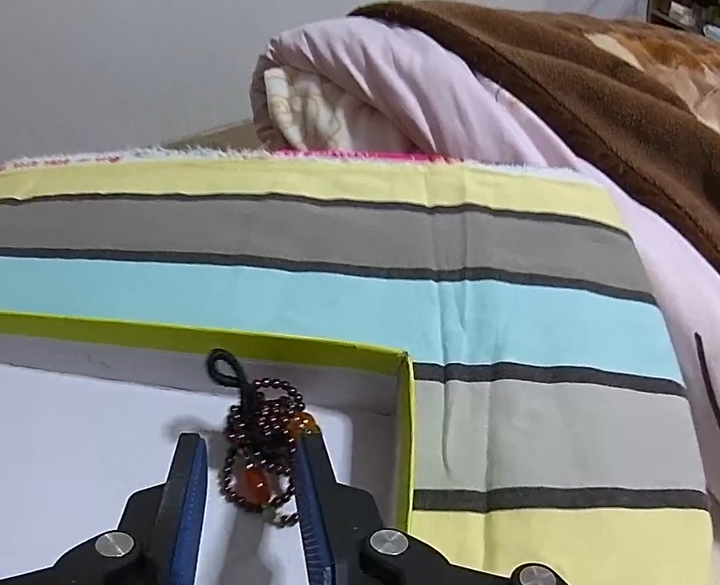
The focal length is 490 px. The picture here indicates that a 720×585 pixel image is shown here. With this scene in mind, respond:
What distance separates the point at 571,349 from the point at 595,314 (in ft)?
0.09

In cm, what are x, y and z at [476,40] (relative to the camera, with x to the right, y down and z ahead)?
(13.4, -26.0, 45.8)

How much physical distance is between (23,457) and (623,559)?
22.2cm

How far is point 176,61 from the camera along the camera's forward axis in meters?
1.06

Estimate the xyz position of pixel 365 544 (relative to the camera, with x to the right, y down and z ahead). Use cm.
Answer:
(0.3, 4.3, 7.7)

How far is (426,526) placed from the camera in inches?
5.70

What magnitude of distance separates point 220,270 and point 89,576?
17.6cm

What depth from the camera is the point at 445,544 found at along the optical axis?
0.460ft

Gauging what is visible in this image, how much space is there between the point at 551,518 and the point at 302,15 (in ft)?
4.17

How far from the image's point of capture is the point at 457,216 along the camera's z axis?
0.25 meters

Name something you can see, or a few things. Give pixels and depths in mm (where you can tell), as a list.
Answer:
- dark red beaded bracelet [263,462]
- pink quilt [410,87]: 429 mm
- brown blanket [690,135]

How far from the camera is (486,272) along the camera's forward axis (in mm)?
224

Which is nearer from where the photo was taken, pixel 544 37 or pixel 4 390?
pixel 4 390

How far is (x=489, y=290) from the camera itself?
216 mm

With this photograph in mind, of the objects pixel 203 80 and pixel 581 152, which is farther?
pixel 203 80

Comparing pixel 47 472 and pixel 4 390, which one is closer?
pixel 47 472

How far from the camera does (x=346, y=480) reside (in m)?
0.15

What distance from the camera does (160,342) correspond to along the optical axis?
0.527 feet
